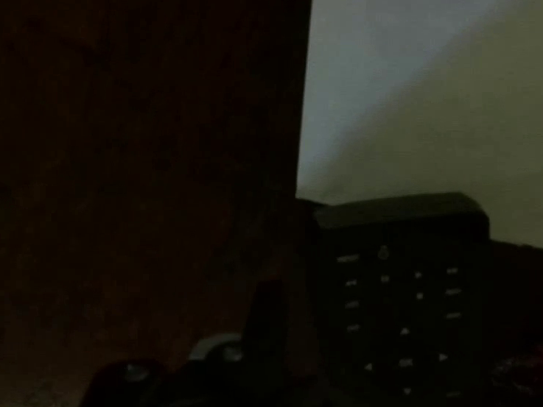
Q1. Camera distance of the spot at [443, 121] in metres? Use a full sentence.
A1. From where the picture was taken, the spot at [443, 121] is about 0.168 meters away.

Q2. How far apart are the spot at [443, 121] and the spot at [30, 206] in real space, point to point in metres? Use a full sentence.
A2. Taking depth into account, the spot at [443, 121] and the spot at [30, 206] are 0.136 meters apart.

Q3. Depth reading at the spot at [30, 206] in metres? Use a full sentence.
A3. Seen from the camera, the spot at [30, 206] lies at a depth of 0.186 meters.

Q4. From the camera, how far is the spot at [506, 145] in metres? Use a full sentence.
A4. Measured from the camera, the spot at [506, 145] is 0.170 meters away.

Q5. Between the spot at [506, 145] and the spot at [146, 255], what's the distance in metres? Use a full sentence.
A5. From the spot at [506, 145] to the spot at [146, 255] it is 0.126 meters.

